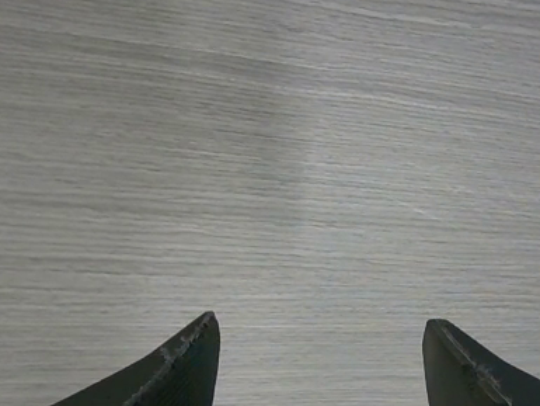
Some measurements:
### What's the as-the-crow-flies distance from point x=79, y=69 to point x=126, y=96? [cm] Use a full sentence.
The vector from point x=79, y=69 to point x=126, y=96 has a length of 2.0 cm.

### Tell which is farther away: point x=212, y=353 or point x=125, y=232. Use a full sentence.
Between point x=212, y=353 and point x=125, y=232, the more distant from the lens is point x=125, y=232.

### Less than 10 cm from the camera: is that where point x=201, y=238 is? Return a boolean.
False

### What's the 3D distance point x=201, y=238 to point x=125, y=232? [cm] Tell me briefly.
Straight-line distance, point x=201, y=238 to point x=125, y=232: 3.4 cm.

### Tell me the distance between point x=271, y=166 and point x=212, y=353. [cm] Use a full sentence.
The straight-line distance between point x=271, y=166 and point x=212, y=353 is 13.4 cm.

### i need the depth for point x=507, y=388
[cm] Use a full sentence.
Point x=507, y=388 is at a depth of 8.6 cm.

### Could you estimate how far point x=271, y=166 is from the camera? [cm] Use a full sentence.
Point x=271, y=166 lies at roughly 26.0 cm from the camera.

